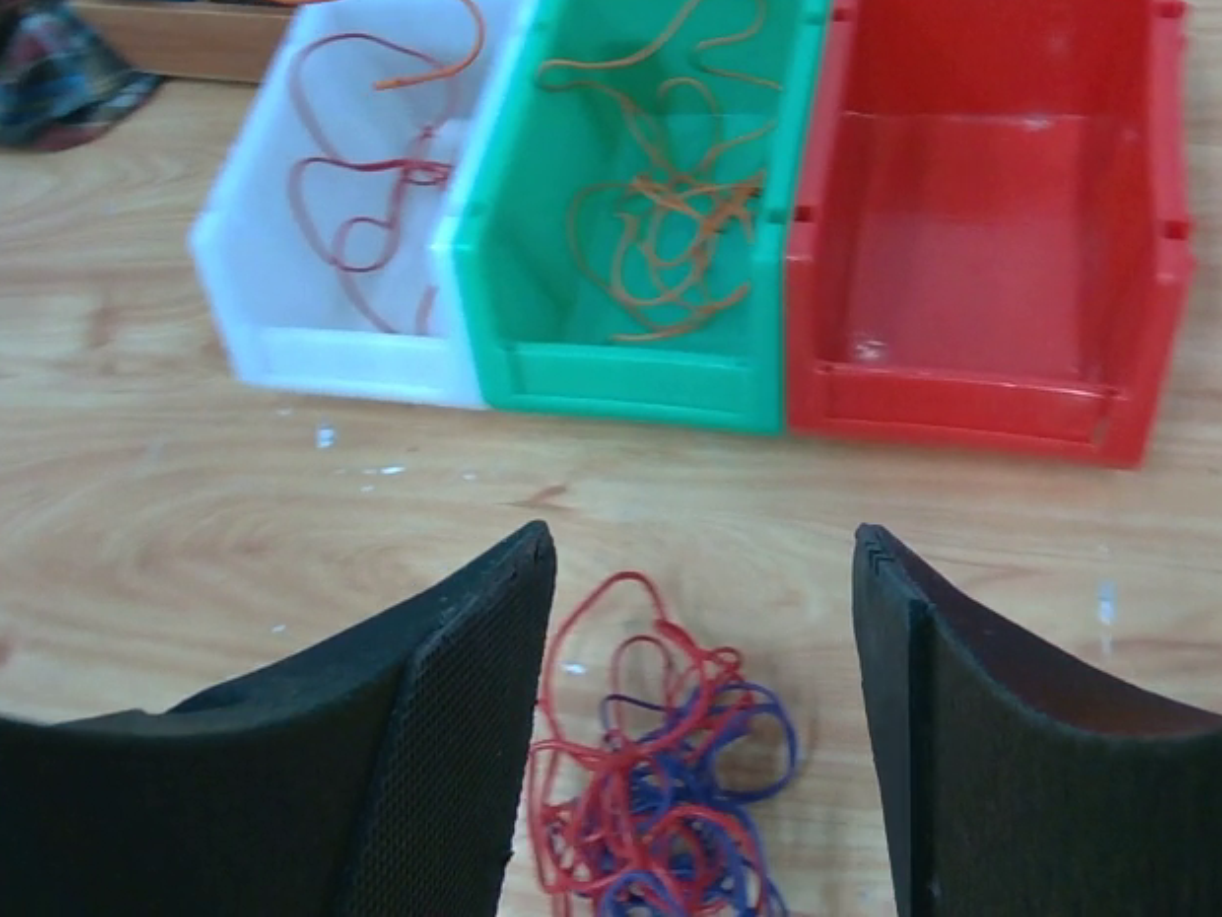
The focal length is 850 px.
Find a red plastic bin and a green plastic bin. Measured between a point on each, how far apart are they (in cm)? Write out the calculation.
Red plastic bin: at (994, 261), depth ≈ 34.5 cm
Green plastic bin: at (558, 363), depth ≈ 31.9 cm
Difference across the image ≈ 17.7 cm
Depth difference = 34.5 - 31.9 = 2.6 cm
Straight-line distance = sqrt(difference across the image^2 + depth difference^2) = sqrt(17.7^2 + 2.6^2) = 17.9 cm
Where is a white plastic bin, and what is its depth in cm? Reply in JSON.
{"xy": [308, 346], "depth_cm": 34.9}
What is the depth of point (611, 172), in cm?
39.5
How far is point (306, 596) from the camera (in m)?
0.353
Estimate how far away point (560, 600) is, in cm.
32.9
